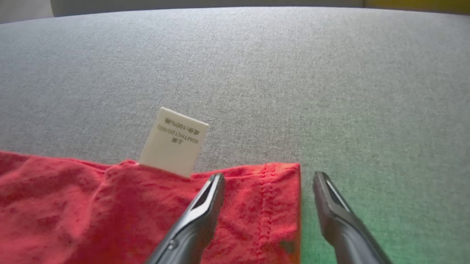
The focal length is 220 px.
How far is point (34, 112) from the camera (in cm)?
16.5
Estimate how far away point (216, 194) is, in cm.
9.2
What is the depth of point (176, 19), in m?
0.214
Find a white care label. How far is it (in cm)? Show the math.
Location: (174, 141)
Edge pixels: (164, 169), (184, 115)
Size in pixels = √((184 - 164)² + (169 - 115)²) = 58 px
True size ≈ 3.2 cm
Distance from the camera = focal length · true size / size in pixels = 220 · 3.2 / 58 = 12.1 cm
